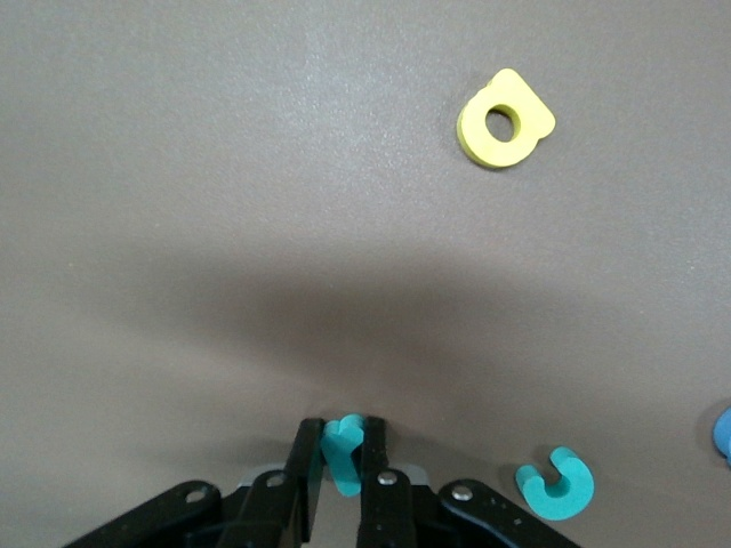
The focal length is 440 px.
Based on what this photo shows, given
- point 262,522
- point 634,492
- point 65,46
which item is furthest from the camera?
point 634,492

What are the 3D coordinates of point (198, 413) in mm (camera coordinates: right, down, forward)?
(-61, 48, 156)

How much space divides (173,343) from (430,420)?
0.308 ft

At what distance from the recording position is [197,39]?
136 millimetres

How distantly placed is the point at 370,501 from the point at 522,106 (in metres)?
0.120

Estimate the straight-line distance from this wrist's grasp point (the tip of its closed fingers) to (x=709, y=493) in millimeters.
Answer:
139

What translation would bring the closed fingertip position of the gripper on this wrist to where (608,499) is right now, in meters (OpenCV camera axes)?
(0.100, 0.021, 0.000)

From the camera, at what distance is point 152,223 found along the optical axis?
0.145m

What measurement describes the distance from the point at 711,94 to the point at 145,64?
17.9 cm

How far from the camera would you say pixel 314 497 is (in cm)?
14.4

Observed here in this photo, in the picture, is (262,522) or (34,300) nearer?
(262,522)

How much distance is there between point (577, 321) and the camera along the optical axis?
15.3 cm

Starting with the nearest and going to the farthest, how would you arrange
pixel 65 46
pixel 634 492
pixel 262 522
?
pixel 262 522, pixel 65 46, pixel 634 492

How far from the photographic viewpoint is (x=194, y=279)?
0.486 ft

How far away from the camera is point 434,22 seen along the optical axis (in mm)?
136

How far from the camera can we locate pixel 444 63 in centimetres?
13.8

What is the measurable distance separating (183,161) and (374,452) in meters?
0.110

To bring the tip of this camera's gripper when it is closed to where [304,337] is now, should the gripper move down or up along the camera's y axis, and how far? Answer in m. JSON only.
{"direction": "up", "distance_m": 0.042}

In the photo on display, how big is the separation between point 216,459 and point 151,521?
61 mm

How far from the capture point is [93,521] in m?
0.162

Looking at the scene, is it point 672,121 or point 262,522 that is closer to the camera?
point 262,522

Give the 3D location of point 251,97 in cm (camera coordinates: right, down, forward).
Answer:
(-3.7, -5.7, 13.9)

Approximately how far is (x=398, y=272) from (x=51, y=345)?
0.121 metres

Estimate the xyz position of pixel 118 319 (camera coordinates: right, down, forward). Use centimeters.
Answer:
(-8.5, 1.4, 15.0)

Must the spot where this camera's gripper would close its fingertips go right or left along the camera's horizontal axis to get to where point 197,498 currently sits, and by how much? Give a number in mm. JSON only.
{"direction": "left", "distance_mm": 32}

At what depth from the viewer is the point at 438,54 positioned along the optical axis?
137 millimetres

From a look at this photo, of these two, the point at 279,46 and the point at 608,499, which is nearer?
the point at 279,46
